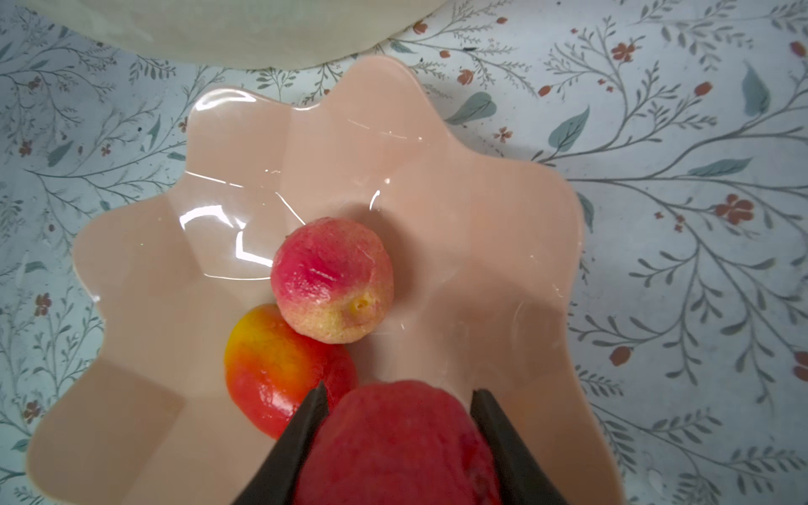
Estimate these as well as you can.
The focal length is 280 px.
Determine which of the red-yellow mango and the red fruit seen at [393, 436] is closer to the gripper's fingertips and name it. The red fruit
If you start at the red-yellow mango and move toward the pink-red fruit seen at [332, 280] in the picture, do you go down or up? Up
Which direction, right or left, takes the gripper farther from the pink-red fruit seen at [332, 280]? Right
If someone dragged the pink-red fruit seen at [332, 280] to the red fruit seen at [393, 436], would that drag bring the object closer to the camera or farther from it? Closer
